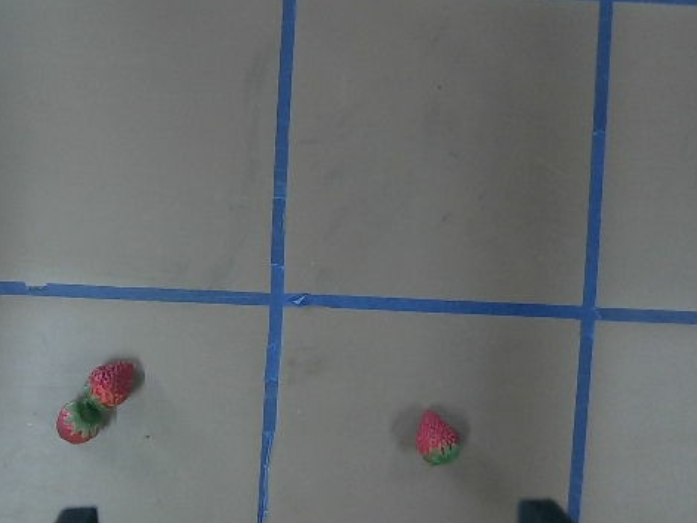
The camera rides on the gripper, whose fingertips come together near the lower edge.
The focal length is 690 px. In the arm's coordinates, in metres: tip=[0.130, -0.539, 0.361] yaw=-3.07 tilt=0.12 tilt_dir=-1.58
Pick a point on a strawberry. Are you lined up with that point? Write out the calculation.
Strawberry: pixel (438, 440)
Going straight down, the gripper lands at: (270, 358)
Error right in the picture ~ 0.119 m
Error up in the picture ~ -0.060 m
Picture right, in the arm's axes = (cos(yaw), sin(yaw)) = (cos(-3.07), sin(-3.07)) = (-0.997, -0.072)
Picture up, in the arm's axes = (-sin(yaw), cos(yaw)) = (0.072, -0.997)
Move = error right * picture right + error up * picture up = 0.119 * (-0.997, -0.072) + (-0.060) * (0.072, -0.997) = (-0.123, 0.051) m
Target = tip + move = (0.130, -0.539) + (-0.123, 0.051) = (0.007, -0.488) m
Distance to move = sqrt((-0.123)**2 + 0.051**2) = 0.133 m
Lined up (within 0.02 m)? 0.133 >= 0.02, so no
